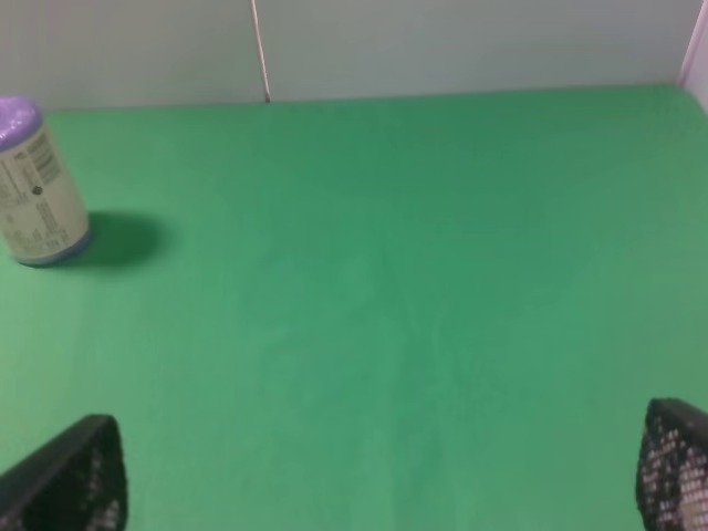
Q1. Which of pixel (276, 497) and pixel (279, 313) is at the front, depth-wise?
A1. Going with pixel (276, 497).

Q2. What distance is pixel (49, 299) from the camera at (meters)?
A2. Looks like 0.485 m.

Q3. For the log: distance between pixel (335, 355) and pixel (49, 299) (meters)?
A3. Just about 0.215 m.

